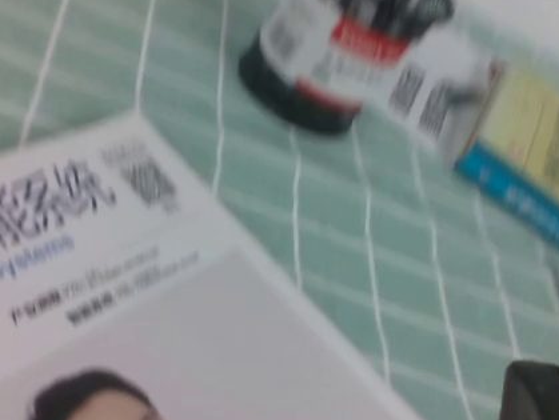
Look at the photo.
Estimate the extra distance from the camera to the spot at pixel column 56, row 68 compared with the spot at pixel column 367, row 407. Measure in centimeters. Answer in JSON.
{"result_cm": 6.3}
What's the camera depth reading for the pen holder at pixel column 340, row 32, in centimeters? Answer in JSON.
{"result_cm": 45.2}
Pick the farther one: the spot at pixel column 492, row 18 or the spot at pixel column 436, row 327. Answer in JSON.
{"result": "spot at pixel column 492, row 18"}
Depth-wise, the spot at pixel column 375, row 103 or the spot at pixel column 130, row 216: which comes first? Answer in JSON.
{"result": "spot at pixel column 130, row 216"}
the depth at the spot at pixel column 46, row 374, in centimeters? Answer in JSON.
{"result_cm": 27.9}
